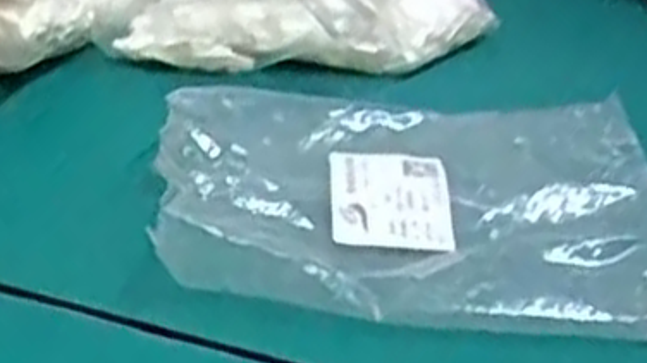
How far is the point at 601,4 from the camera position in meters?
0.935

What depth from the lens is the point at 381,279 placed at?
0.524 m

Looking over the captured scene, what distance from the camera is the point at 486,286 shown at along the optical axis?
52.8cm

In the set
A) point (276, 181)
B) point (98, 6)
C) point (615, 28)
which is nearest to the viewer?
point (276, 181)

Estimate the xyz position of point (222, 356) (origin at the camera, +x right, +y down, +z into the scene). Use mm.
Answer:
(-43, 74, 494)

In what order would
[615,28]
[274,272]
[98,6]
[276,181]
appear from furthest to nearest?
[615,28], [98,6], [276,181], [274,272]

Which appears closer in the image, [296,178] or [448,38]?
[296,178]

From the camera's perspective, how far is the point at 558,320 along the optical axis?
51.4 cm

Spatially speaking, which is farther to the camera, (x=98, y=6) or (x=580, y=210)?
(x=98, y=6)

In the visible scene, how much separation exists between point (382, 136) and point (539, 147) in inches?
3.44

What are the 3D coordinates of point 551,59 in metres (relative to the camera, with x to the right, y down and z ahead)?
(0.204, -0.109, 1.036)

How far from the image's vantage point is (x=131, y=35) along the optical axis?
74.6 cm

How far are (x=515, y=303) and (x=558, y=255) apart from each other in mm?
49

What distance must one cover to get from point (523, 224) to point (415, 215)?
5.5cm

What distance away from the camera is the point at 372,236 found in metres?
0.574

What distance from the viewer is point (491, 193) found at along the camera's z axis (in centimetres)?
60.7

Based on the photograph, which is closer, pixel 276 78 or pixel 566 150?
pixel 566 150

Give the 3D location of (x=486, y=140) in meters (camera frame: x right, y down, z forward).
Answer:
(0.091, -0.023, 0.647)

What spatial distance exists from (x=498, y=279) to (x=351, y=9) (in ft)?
0.676

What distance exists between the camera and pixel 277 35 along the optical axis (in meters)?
0.750

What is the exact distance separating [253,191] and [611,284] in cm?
17.7

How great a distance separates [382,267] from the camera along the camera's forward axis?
1.757 feet

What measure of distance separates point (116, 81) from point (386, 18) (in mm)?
180
